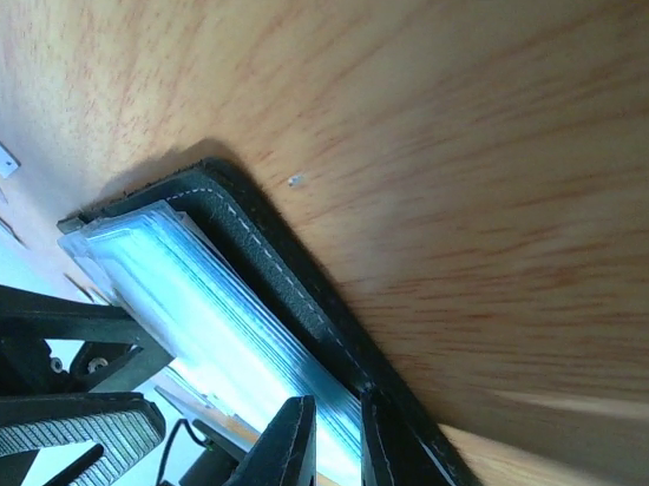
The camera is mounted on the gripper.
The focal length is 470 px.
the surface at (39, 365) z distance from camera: 174 mm
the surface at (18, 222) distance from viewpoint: 318 mm
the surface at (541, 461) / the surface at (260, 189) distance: 61 mm
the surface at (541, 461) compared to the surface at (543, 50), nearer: the surface at (543, 50)
